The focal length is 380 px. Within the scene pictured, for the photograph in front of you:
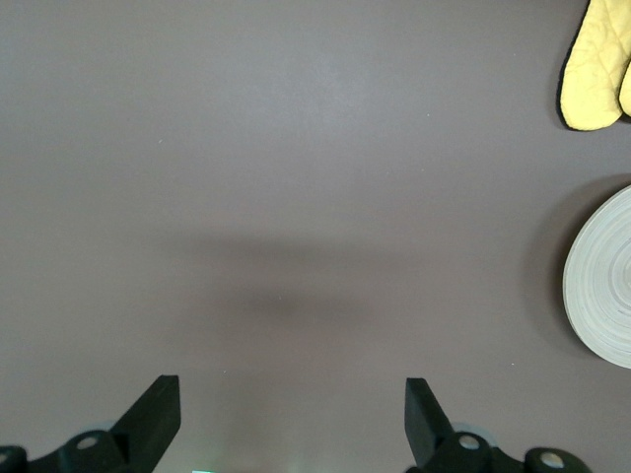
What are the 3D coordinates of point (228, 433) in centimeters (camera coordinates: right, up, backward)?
(-14.9, -31.6, -62.4)

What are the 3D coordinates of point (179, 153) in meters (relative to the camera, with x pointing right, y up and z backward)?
(-0.192, 0.122, -0.528)

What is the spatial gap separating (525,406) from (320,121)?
1.844 ft

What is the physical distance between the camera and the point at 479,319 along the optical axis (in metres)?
0.59

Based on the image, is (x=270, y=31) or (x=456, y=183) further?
(x=456, y=183)

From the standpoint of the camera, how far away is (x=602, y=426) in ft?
2.08

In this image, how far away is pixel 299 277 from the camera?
0.57 meters

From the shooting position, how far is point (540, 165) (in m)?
0.54

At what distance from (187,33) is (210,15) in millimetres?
38

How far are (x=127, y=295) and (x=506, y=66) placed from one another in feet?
2.07

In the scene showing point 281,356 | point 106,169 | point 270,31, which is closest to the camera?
point 270,31

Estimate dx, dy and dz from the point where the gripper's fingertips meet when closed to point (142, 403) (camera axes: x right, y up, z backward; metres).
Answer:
(-0.048, 0.008, 0.038)

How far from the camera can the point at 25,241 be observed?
551 mm

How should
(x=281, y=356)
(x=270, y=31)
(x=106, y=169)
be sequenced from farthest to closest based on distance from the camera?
(x=281, y=356) → (x=106, y=169) → (x=270, y=31)

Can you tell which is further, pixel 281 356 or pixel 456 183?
pixel 281 356

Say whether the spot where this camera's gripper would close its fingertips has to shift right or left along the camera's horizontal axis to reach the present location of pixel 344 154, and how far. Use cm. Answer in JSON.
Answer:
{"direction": "right", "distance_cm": 4.6}

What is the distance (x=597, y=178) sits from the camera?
54.8cm

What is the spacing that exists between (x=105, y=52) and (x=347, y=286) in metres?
0.46

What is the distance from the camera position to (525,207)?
0.56 metres

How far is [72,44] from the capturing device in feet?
1.63

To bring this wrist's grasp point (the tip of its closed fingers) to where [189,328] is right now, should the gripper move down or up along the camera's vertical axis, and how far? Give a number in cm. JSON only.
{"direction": "down", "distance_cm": 7.2}

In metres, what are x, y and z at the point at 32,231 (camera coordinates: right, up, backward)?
(-0.415, 0.014, -0.548)

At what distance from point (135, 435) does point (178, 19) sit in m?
0.53

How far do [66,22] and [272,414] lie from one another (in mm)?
632

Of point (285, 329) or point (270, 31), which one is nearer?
point (270, 31)

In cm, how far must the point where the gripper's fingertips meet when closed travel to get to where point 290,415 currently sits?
50.8

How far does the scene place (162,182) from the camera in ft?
1.76
